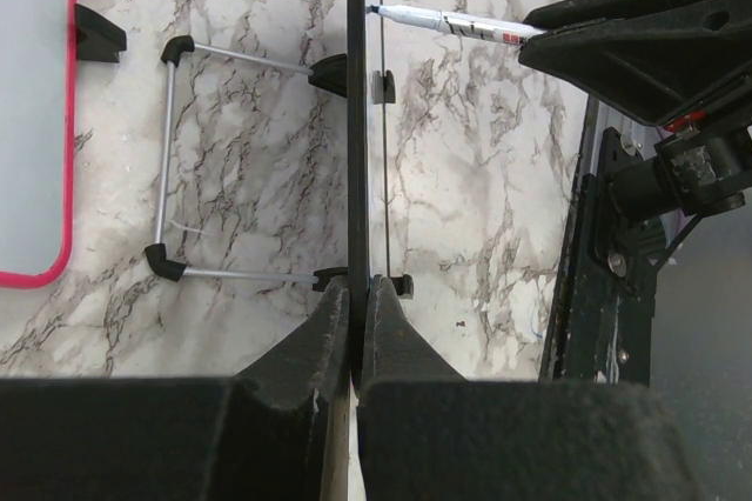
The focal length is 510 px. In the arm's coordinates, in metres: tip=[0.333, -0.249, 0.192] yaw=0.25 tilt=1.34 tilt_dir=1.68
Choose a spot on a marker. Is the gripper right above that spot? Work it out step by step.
Marker: pixel (454, 24)
Where the gripper would land: (208, 369)
Error right in the picture ≈ 0.051 m
Error up in the picture ≈ 0.140 m
Picture right, in the arm's axes = (cos(yaw), sin(yaw)) = (cos(0.25), sin(0.25)) = (0.969, 0.247)
Picture up, in the arm's axes = (-sin(yaw), cos(yaw)) = (-0.247, 0.969)
Move = error right · picture right + error up · picture up = 0.051 · (0.969, 0.247) + 0.140 · (-0.247, 0.969) = (0.015, 0.148) m
New position = tip + move = (0.333, -0.249) + (0.015, 0.148) = (0.348, -0.101) m
Distance to move = √(0.015² + 0.148²) = 0.149 m
Lined up (within 0.02 m)? 0.149 ≥ 0.02, so no
